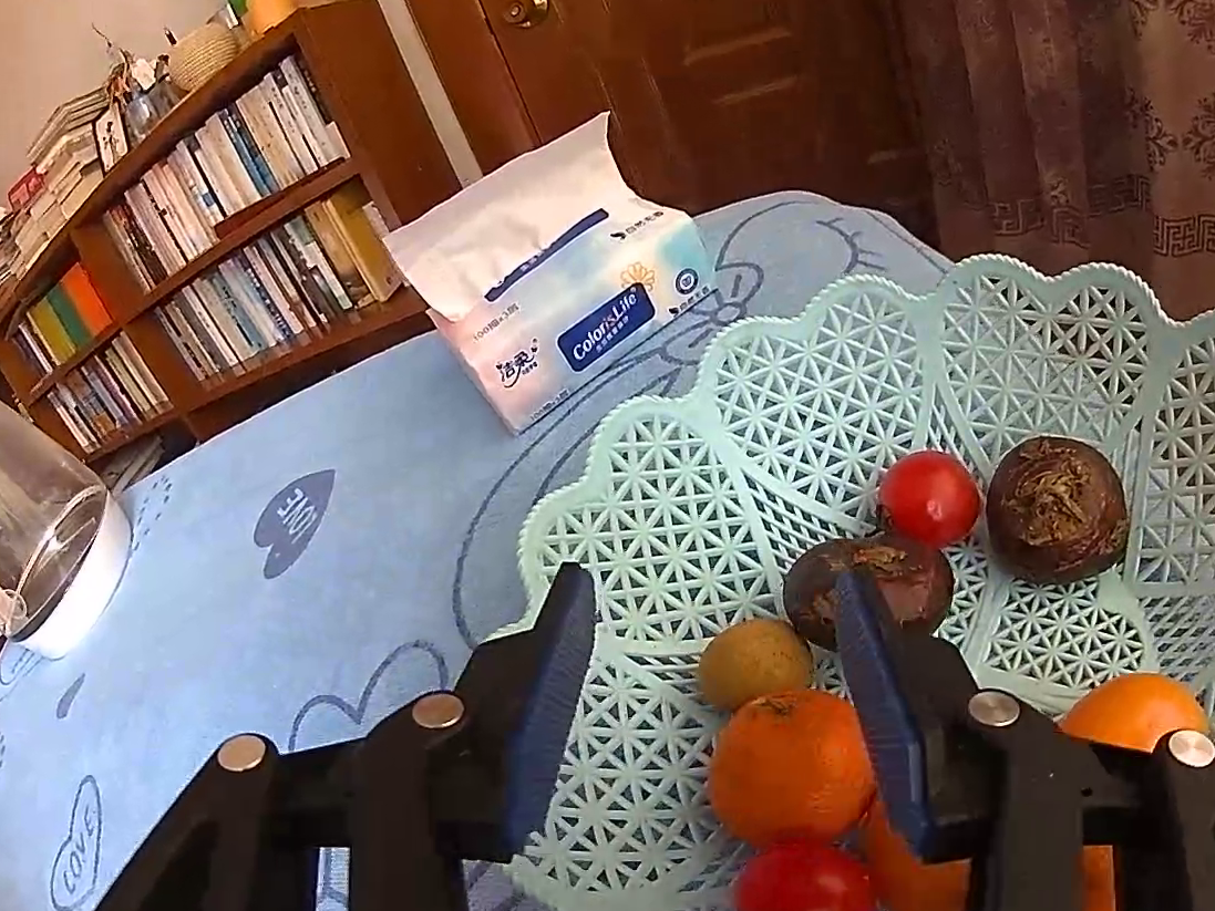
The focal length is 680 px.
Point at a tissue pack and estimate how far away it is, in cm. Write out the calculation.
Position in the image: (547, 267)
Opposite edges: (444, 338), (650, 201)
Size in pixels = √((650 - 444)² + (338 - 201)²) = 247 px
True size ≈ 11.8 cm
Depth = focal length × true size / size in pixels = 680 × 11.8 / 247 = 32.5 cm
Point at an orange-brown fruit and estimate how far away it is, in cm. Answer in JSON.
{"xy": [928, 897], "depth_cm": 9.7}
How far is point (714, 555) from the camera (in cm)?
19.3
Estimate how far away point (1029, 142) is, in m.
0.67
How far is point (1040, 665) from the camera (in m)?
0.15
